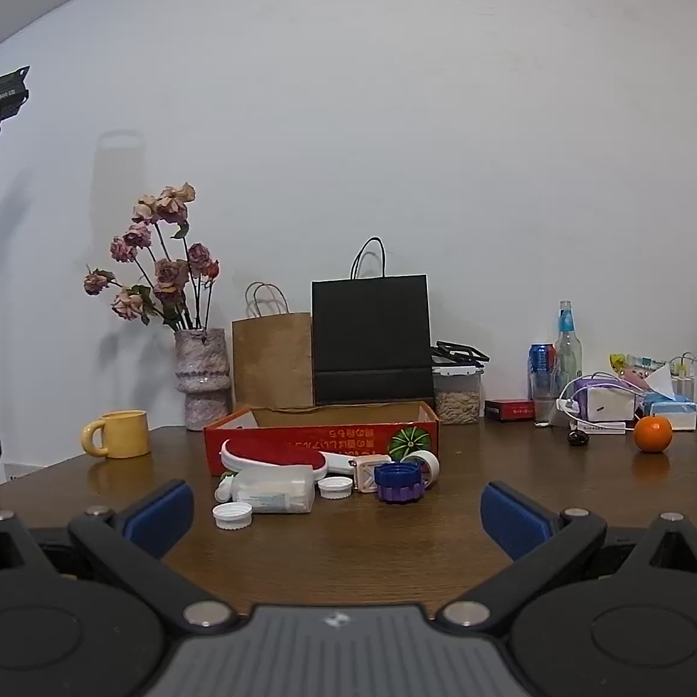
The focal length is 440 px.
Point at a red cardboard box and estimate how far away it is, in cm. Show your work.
Location: (398, 429)
Endpoints: (205, 443), (438, 423)
Size in pixels = sqrt((438 - 205)^2 + (443 - 423)^2) = 234 px
True size ≈ 32.3 cm
Distance from the camera = focal length * true size / size in pixels = 440 * 32.3 / 234 = 60.7 cm
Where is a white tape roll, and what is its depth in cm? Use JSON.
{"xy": [428, 461], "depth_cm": 50.5}
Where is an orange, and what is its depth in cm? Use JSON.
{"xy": [652, 432], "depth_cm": 53.0}
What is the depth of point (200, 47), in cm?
104.6
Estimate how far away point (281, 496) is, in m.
0.45
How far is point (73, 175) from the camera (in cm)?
113.3
